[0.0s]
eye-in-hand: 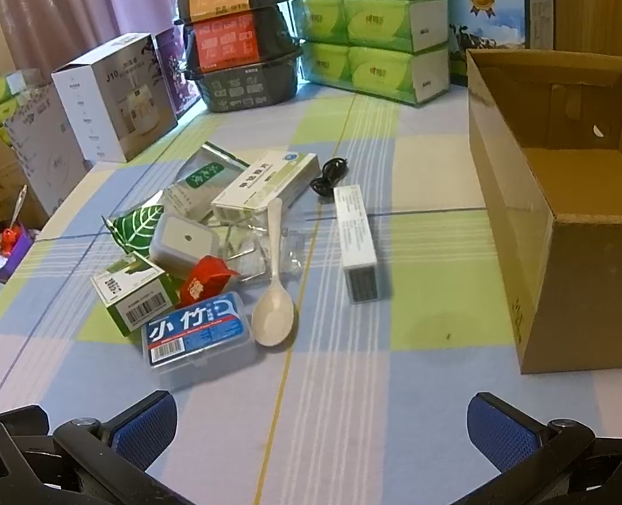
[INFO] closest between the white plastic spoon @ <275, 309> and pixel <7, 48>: the white plastic spoon @ <275, 309>
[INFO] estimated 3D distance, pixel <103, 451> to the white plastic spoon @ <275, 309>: 11 inches
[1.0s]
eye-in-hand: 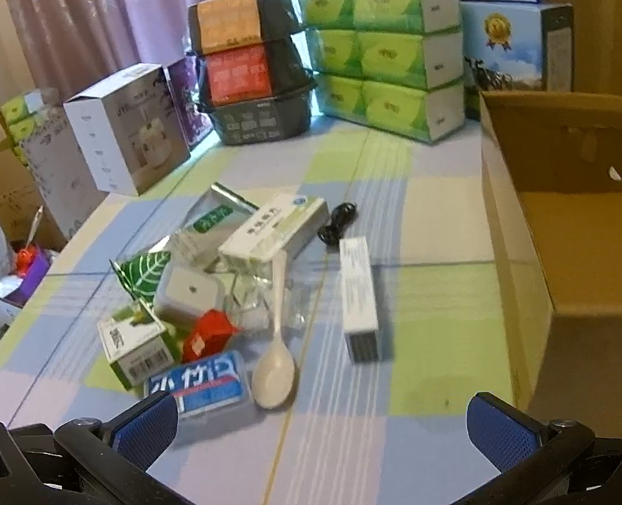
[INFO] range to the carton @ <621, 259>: 15 inches
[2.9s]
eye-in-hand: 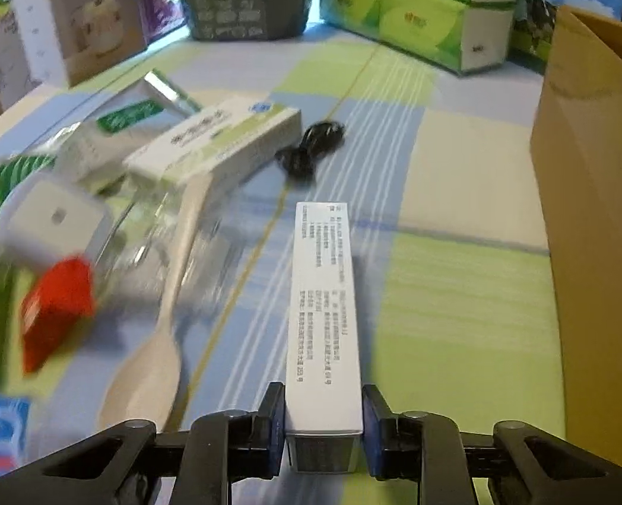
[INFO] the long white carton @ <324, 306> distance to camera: 6 inches
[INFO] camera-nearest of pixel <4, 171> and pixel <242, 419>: pixel <242, 419>
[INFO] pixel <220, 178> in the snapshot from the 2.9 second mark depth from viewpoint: 11 inches
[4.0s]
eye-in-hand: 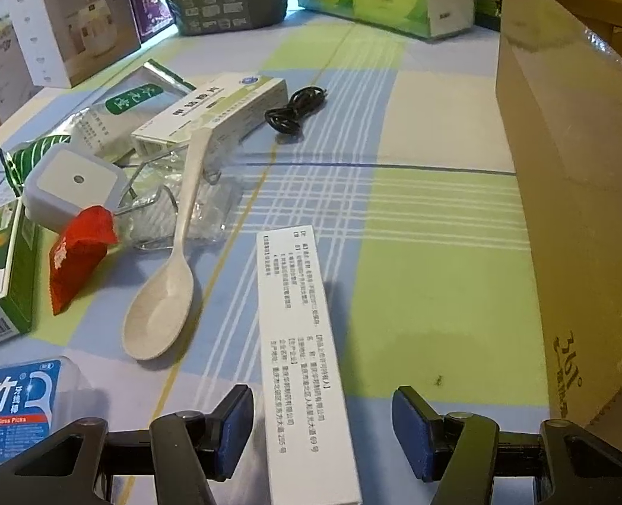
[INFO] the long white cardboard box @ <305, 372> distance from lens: 6 inches
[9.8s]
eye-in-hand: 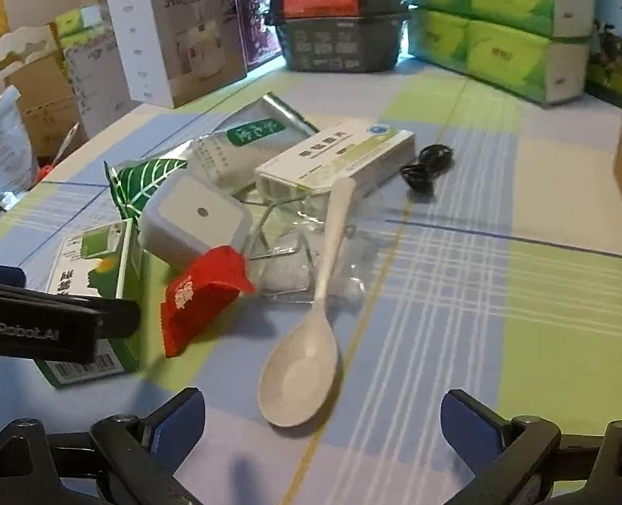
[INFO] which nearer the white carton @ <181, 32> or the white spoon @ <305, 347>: the white spoon
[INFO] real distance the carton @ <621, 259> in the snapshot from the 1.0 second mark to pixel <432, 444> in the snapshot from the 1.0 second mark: 11 inches
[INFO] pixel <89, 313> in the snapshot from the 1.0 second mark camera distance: 19 inches
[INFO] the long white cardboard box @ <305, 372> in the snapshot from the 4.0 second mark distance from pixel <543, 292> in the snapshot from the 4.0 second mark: 5 inches
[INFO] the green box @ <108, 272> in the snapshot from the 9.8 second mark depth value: 10 inches
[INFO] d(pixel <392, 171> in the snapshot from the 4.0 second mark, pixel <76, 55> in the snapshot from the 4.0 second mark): 19 inches
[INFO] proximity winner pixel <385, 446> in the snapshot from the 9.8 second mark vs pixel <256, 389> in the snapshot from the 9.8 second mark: pixel <385, 446> in the snapshot from the 9.8 second mark
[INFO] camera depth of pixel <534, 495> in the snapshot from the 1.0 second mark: 2 inches
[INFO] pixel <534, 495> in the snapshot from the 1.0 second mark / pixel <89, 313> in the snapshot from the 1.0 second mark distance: 21 inches
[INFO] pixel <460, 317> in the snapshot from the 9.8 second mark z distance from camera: 9 inches
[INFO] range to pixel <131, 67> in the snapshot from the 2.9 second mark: 20 inches
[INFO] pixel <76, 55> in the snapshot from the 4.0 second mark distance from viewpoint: 20 inches
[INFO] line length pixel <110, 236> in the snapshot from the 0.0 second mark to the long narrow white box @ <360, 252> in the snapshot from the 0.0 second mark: 13 inches
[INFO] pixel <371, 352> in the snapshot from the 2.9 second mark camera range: 8 inches
